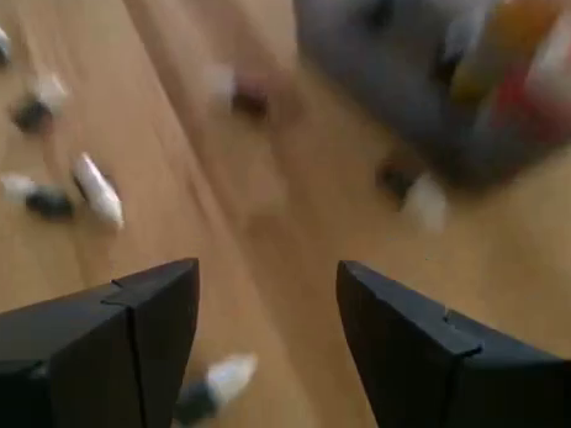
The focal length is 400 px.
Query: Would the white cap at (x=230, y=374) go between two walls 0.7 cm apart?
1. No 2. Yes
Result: 1. No
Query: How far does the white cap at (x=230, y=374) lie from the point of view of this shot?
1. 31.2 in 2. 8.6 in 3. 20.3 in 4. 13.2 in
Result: 2. 8.6 in
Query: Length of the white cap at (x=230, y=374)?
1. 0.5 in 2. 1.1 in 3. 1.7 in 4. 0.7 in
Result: 2. 1.1 in
